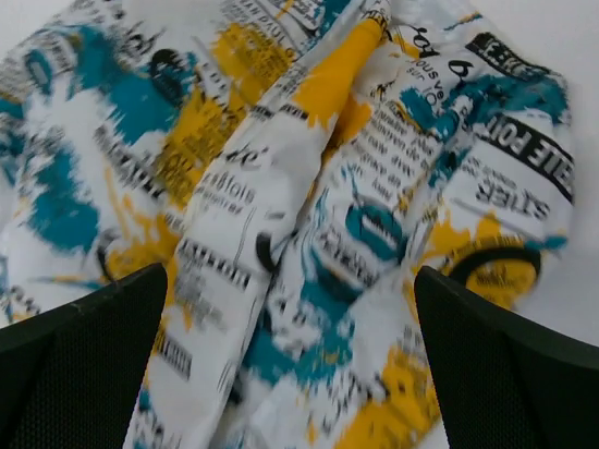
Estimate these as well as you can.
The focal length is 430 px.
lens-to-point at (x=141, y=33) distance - 343mm
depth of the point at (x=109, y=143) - 347mm
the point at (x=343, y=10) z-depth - 321mm
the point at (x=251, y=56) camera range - 326mm
